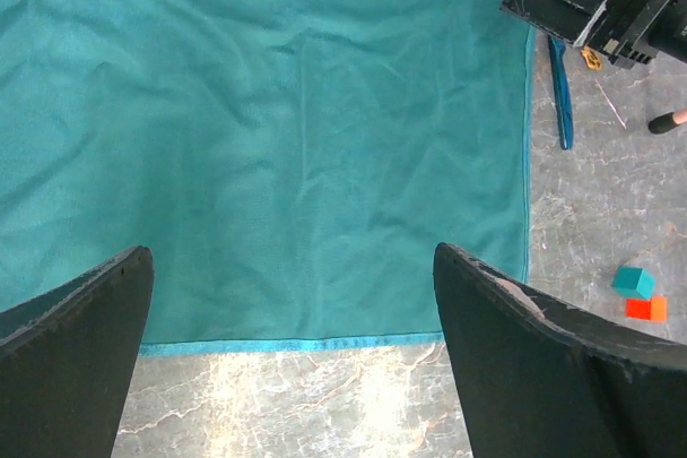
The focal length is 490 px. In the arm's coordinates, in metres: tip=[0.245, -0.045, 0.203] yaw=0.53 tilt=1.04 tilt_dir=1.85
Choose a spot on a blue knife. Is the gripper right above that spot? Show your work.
Blue knife: pixel (557, 88)
Where the gripper would land: (178, 251)
Offset right in the picture: about 0.373 m
Offset up in the picture: about 0.160 m
Picture right, in the arm's axes = (cos(yaw), sin(yaw)) = (cos(0.53), sin(0.53)) = (0.863, 0.506)
Picture up, in the arm's axes = (-sin(yaw), cos(yaw)) = (-0.506, 0.863)
Move = offset right * picture right + offset up * picture up = 0.373 * (0.863, 0.506) + 0.160 * (-0.506, 0.863) = (0.241, 0.327) m
Target = tip + move = (0.245, -0.045) + (0.241, 0.327) = (0.486, 0.282) m
Distance to move = sqrt(0.241^2 + 0.327^2) = 0.406 m
Lined up (within 0.02 m)? 0.406 >= 0.02, so no
